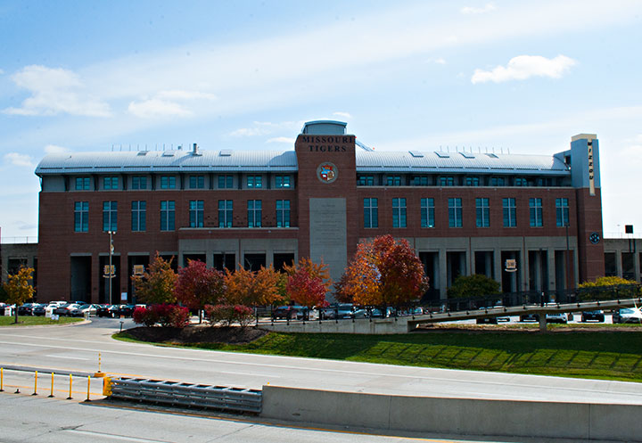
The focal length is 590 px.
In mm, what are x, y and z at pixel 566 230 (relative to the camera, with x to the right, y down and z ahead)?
(30005, 1089, 72562)

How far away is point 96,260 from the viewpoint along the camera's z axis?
71750 millimetres

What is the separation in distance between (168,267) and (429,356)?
23421mm

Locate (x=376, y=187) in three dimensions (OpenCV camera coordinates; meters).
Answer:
(6.89, -4.19, 73.50)

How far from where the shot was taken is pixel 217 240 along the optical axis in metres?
69.6

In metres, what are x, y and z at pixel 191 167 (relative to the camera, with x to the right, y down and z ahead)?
(-16.07, -6.74, 73.56)

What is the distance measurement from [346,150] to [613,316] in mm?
36393

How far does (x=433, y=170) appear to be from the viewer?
76938 millimetres

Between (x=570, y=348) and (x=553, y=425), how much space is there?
2251cm

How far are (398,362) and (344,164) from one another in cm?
4098

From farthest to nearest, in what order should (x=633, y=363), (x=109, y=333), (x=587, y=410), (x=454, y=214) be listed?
(x=454, y=214) > (x=109, y=333) > (x=633, y=363) > (x=587, y=410)

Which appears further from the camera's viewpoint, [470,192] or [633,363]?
[470,192]

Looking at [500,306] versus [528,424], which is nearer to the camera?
[528,424]

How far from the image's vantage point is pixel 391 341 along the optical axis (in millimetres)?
37531

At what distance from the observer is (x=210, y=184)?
7412 centimetres

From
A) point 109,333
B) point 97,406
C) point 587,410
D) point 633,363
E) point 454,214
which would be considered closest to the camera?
point 587,410

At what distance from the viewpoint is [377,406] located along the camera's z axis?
46.9 ft

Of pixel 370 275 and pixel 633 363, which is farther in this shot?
pixel 370 275

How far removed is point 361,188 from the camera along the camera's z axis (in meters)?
73.0

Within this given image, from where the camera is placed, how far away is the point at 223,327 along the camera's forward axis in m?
40.2

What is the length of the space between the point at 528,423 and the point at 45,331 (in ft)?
118

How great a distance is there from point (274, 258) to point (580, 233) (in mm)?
39434

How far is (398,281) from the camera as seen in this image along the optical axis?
41.4 m
